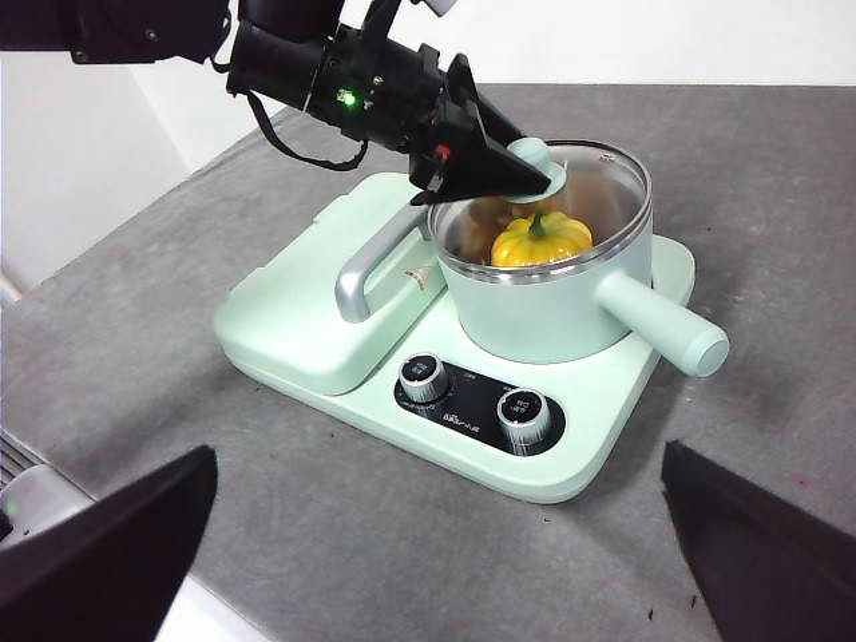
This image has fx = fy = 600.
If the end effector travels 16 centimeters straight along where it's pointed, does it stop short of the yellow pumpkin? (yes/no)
yes
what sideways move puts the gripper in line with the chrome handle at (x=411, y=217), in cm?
The sideways correction needed to align the end effector with the chrome handle at (x=411, y=217) is 2.2 centimeters to the left.
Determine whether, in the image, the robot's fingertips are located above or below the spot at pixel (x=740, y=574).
The robot's fingertips appear above the spot at pixel (x=740, y=574) in the image.
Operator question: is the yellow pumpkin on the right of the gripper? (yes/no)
yes
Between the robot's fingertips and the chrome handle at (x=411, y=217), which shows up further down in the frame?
The robot's fingertips are further down in the frame.
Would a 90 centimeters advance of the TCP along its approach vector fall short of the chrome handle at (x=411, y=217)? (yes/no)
no
